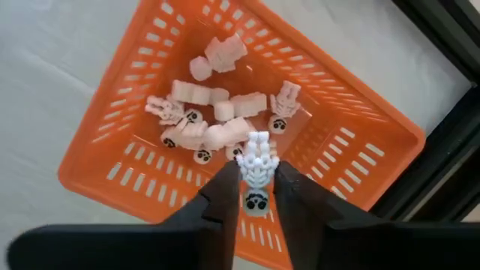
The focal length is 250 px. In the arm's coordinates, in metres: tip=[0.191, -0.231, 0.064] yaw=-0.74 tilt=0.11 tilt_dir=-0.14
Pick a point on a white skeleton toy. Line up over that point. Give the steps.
White skeleton toy: pixel (256, 169)
Where the gripper would land: (262, 176)
Offset right in the image ~ -0.004 m
Offset up in the image ~ 0.006 m
Image right, in the arm's axes = (cos(yaw), sin(yaw)) = (cos(-0.74), sin(-0.74)) = (0.738, -0.674)
Image up, in the arm's axes = (-sin(yaw), cos(yaw)) = (0.674, 0.738)
Move = offset right * image right + offset up * image up = -0.004 * (0.738, -0.674) + 0.006 * (0.674, 0.738) = (0.001, 0.007) m
Target = tip + move = (0.191, -0.231) + (0.001, 0.007) = (0.192, -0.224) m
Distance to move = sqrt(0.001**2 + 0.007**2) = 0.007 m
Lined up already (within 0.02 m)? 0.007 < 0.02, so yes
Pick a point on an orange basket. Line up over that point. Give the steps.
Orange basket: pixel (352, 153)
Where the gripper would land: (262, 176)
Offset right in the image ~ 0.069 m
Offset up in the image ~ -0.009 m (measured in the arm's xy plane; from this camera angle, the point appears above the landing spot)
Image right, in the arm's axes = (cos(yaw), sin(yaw)) = (cos(-0.74), sin(-0.74)) = (0.738, -0.674)
Image up, in the arm's axes = (-sin(yaw), cos(yaw)) = (0.674, 0.738)
Move = offset right * image right + offset up * image up = 0.069 * (0.738, -0.674) + (-0.009) * (0.674, 0.738) = (0.045, -0.053) m
Target = tip + move = (0.191, -0.231) + (0.045, -0.053) = (0.236, -0.284) m
Distance to move = sqrt(0.045**2 + (-0.053)**2) = 0.070 m
Lined up already (within 0.02 m)? 0.070 >= 0.02, so no
